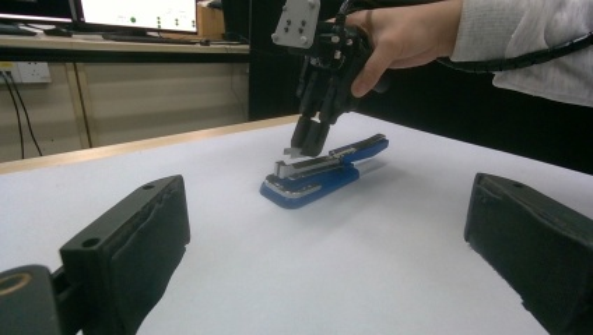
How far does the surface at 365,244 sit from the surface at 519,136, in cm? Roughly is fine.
The direct distance between the surface at 519,136 and the surface at 365,244 works out to 66 cm.

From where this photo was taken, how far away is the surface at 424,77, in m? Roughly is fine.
The range from the camera to the surface at 424,77 is 0.82 m.

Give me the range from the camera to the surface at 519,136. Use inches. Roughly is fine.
The surface at 519,136 has a depth from the camera of 28 in.

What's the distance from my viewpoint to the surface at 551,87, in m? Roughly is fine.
In this image, the depth of the surface at 551,87 is roughly 0.28 m.

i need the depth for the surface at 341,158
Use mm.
Along the camera's viewing axis, the surface at 341,158 is 389 mm out.

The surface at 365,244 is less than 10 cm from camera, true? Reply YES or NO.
NO

